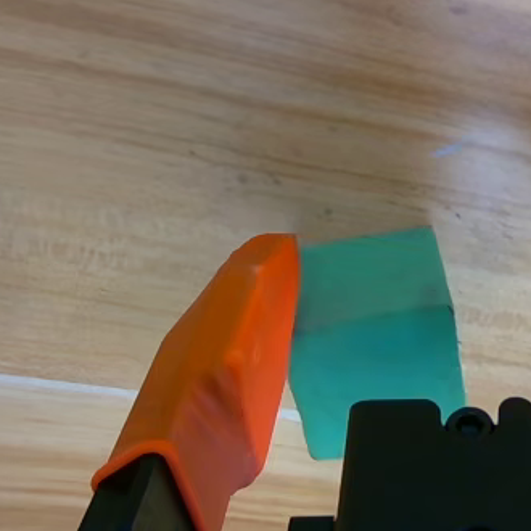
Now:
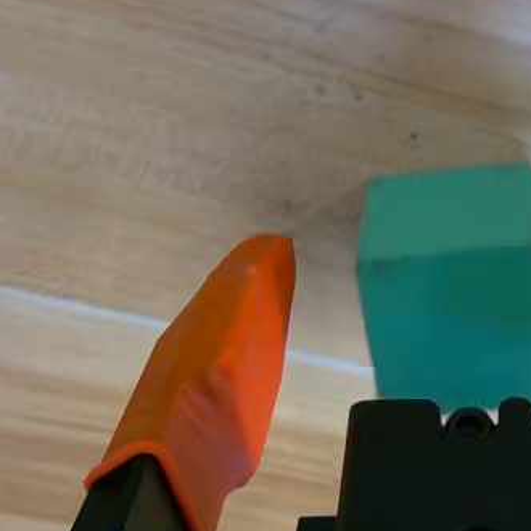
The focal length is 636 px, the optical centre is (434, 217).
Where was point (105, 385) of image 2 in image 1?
[63, 450]
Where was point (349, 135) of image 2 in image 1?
[271, 214]
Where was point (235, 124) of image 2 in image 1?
[169, 212]
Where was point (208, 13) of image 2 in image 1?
[138, 121]
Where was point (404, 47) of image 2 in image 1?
[312, 138]
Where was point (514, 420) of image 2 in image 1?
on the gripper
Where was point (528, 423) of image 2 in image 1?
on the gripper
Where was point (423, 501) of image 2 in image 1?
on the gripper
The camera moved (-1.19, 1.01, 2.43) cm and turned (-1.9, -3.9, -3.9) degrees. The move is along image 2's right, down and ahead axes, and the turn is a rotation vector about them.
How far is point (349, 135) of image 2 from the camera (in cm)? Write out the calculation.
Match in image 1: (271, 214)
Lens distortion: small
Without the rotation = (271, 214) rotated by (1.9, 3.9, 3.9) degrees = (318, 184)
Parallax in y = 184 - 135 = 49 px
Pixels from centre = 184 - 217 = -33 px
Depth = (focal length * move down - pixels from centre * move ahead) / parallax = (636 * 1.01 - (-33) * 2.43) / 49 = (642.36 - (-80.19)) / 49 = 722.55 / 49 = 14.7 cm
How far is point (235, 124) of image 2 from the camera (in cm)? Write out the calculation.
Match in image 1: (169, 212)
Lens distortion: small
Without the rotation = (169, 212) rotated by (1.9, 3.9, 3.9) degrees = (220, 175)
Parallax in y = 175 - 124 = 51 px
Pixels from centre = 175 - 217 = -42 px
Depth = (focal length * move down - pixels from centre * move ahead) / parallax = (636 * 1.01 - (-42) * 2.43) / 51 = (642.36 - (-102.06)) / 51 = 744.42 / 51 = 14.6 cm
